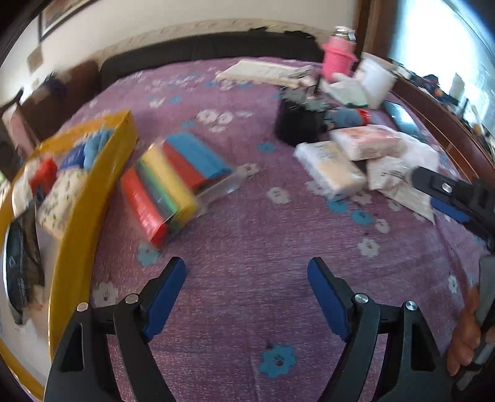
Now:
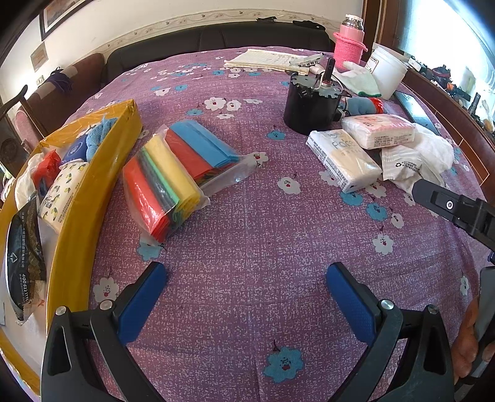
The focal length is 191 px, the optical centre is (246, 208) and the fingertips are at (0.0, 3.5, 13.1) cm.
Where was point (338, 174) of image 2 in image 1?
[324, 184]
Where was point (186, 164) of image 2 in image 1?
[183, 175]
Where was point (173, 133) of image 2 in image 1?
[170, 145]
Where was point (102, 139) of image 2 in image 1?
[101, 148]
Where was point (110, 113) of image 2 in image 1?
[107, 123]
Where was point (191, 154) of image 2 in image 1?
[187, 165]
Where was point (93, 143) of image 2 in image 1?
[92, 152]
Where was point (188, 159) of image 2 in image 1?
[184, 170]
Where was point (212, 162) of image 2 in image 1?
[207, 173]
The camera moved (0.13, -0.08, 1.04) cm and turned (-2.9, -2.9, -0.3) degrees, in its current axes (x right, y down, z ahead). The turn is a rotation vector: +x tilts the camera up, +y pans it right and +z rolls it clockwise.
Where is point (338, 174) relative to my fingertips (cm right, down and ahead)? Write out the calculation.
In image 1: (324, 184)
Lens distortion: small
Without the rotation = (324, 184) rotated by (2.9, 2.9, 0.3) degrees = (336, 174)
Shift in x = 336 − 338 = -2 px, too small to triangulate
Estimated depth ≈ 14.1 cm
Right of the camera ≈ 7.5 cm
Down from the camera ≈ -2.7 cm
From the fingertips = (right, down, depth) − fingertips = (7.5, -2.7, 14.1) − (0.0, 3.5, 13.1) = (7.5, -6.2, 1.0) cm
Between the fingers? no
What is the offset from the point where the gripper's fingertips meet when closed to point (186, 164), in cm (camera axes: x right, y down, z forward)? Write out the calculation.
In image 1: (183, 175)
Lens distortion: small
Without the rotation = (183, 175) rotated by (2.9, 2.9, 0.3) degrees = (193, 165)
Shift in x = 193 − 186 = 7 px, too small to triangulate
Estimated depth ≈ 13.5 cm
Right of the camera ≈ -4.5 cm
Down from the camera ≈ -3.3 cm
From the fingertips = (right, down, depth) − fingertips = (-4.5, -3.3, 13.5) − (0.0, 3.5, 13.1) = (-4.5, -6.8, 0.4) cm
Between the fingers? no
